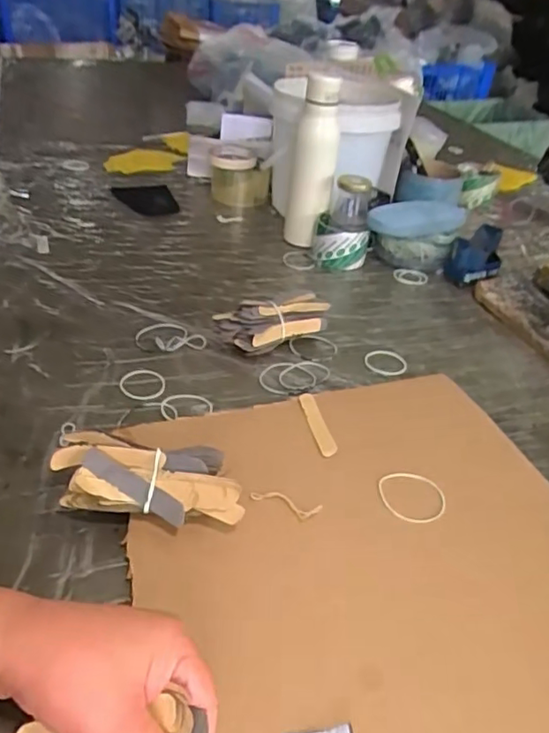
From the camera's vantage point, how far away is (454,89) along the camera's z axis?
89.04 inches

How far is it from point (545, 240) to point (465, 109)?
1317 mm

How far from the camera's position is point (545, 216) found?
3.439 feet

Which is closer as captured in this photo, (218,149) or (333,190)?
(333,190)

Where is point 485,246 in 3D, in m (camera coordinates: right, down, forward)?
(0.296, -0.168, 0.811)

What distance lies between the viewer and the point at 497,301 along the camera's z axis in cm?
79.2

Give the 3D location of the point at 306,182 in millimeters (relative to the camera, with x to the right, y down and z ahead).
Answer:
(53, -304, 956)

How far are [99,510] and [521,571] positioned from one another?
1.053 ft

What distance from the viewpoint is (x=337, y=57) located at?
1117 mm

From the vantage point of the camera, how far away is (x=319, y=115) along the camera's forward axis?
790mm

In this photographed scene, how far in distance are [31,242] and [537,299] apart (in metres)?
0.71

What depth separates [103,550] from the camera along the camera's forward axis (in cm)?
42.6

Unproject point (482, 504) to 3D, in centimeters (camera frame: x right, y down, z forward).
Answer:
(17.6, 11.7, 48.8)

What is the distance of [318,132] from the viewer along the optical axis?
32.67 inches

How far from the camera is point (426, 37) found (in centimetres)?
232.4

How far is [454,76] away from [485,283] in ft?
5.79

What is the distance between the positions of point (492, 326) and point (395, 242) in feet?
0.64

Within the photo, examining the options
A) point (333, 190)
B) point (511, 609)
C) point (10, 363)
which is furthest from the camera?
point (333, 190)

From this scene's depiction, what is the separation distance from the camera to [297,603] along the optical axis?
1.331 feet

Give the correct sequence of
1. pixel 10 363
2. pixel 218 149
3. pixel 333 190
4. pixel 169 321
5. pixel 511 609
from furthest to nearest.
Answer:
pixel 218 149 → pixel 333 190 → pixel 169 321 → pixel 10 363 → pixel 511 609

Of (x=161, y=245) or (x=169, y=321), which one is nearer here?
(x=169, y=321)

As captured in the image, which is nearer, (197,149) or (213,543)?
(213,543)

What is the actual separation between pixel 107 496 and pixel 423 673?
247 millimetres
